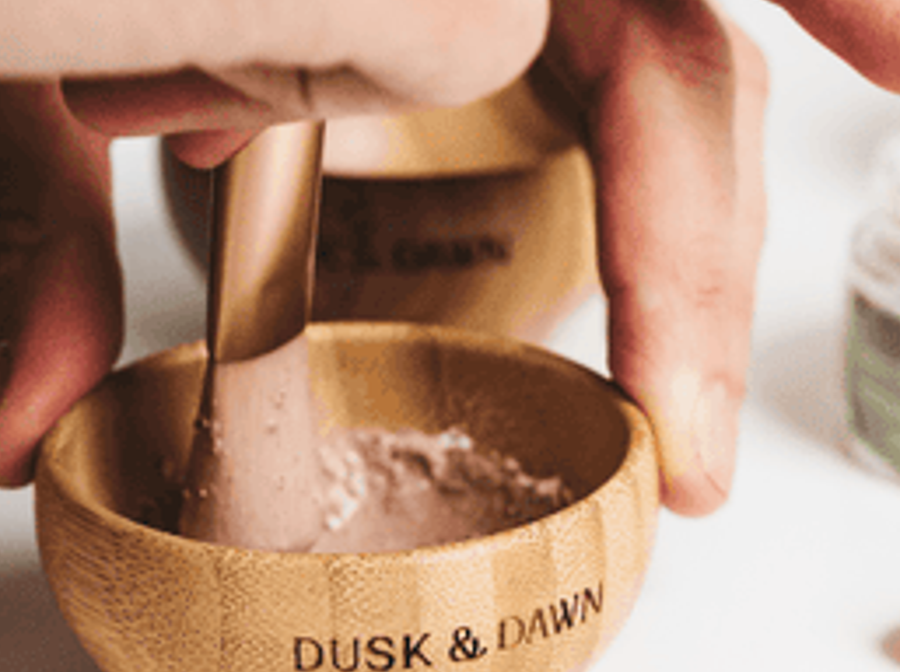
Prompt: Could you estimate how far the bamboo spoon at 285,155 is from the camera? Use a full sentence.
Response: The range from the camera to the bamboo spoon at 285,155 is 48.5 centimeters.

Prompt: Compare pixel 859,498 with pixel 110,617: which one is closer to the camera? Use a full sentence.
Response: Looking at pixel 859,498 and pixel 110,617, the camera sits closer to pixel 110,617.

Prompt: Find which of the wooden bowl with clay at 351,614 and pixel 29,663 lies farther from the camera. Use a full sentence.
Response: Of the pair the wooden bowl with clay at 351,614 and pixel 29,663, the one farther out is pixel 29,663.

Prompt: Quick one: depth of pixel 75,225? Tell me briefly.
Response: Looking through the camera, pixel 75,225 is about 53.9 centimeters away.

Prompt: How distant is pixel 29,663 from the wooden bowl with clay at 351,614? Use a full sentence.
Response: Between the wooden bowl with clay at 351,614 and pixel 29,663, the distance is 8.4 centimeters.

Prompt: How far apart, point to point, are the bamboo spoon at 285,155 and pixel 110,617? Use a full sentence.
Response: Between the bamboo spoon at 285,155 and pixel 110,617, the distance is 6.2 centimeters.

